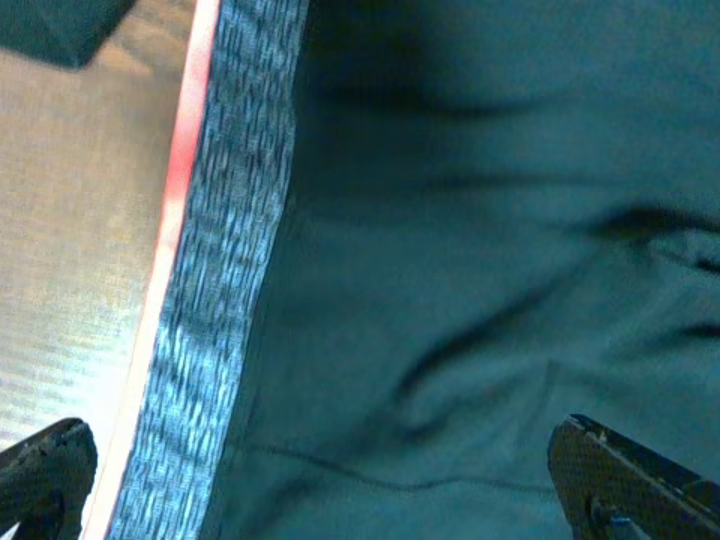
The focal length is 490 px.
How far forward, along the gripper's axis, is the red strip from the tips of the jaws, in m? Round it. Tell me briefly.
0.13 m along the approach axis.

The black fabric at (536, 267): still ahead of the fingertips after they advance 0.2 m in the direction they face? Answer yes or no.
No.

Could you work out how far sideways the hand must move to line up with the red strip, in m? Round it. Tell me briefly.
0.05 m left.

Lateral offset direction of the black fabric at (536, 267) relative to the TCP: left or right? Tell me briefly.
Should be right.

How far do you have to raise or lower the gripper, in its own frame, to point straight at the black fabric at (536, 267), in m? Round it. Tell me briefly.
It's 0.03 m down.

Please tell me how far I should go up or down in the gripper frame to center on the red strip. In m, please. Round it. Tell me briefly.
You need 0.04 m up.

